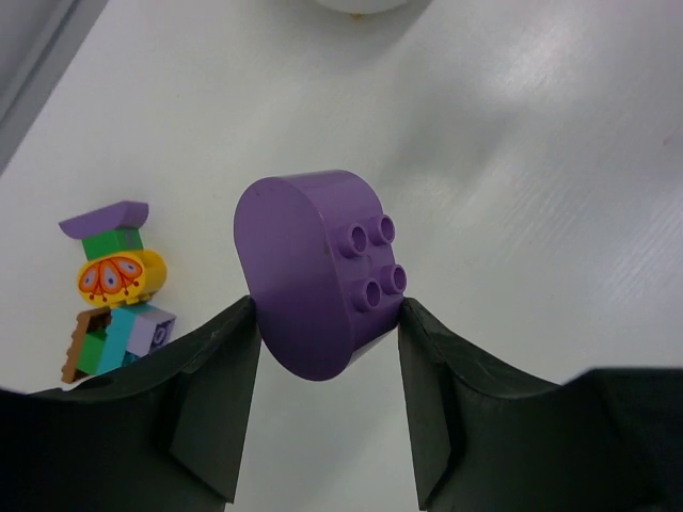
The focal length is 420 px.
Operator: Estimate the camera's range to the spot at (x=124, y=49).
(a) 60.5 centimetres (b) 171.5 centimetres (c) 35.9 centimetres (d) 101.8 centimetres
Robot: (c) 35.9 centimetres
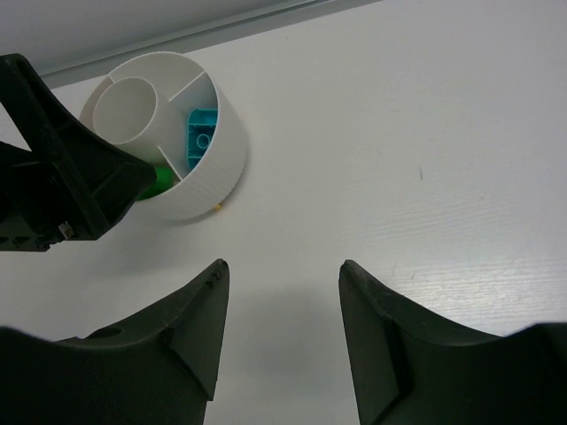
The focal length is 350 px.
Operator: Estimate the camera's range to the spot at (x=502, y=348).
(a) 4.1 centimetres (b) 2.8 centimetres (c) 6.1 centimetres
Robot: (a) 4.1 centimetres
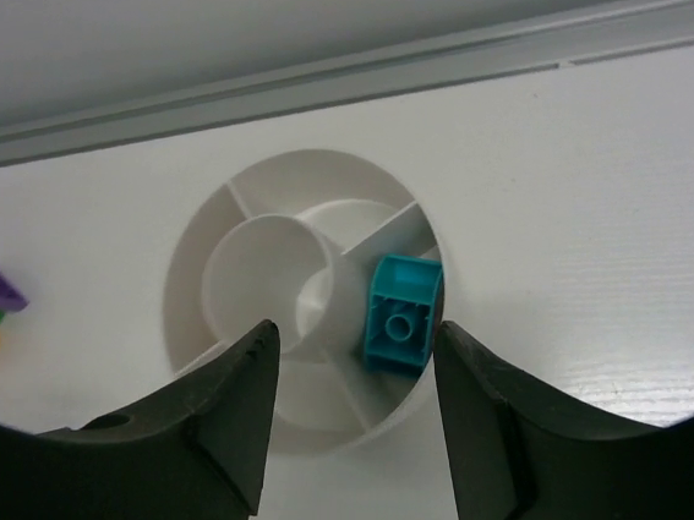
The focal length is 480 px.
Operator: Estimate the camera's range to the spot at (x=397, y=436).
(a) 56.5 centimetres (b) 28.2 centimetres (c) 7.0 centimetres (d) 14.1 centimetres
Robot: (b) 28.2 centimetres
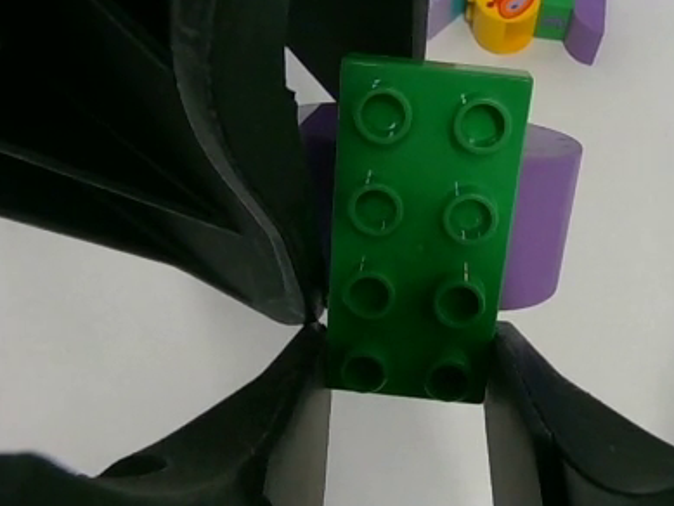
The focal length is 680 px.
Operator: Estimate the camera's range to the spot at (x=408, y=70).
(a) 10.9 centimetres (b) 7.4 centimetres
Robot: (a) 10.9 centimetres
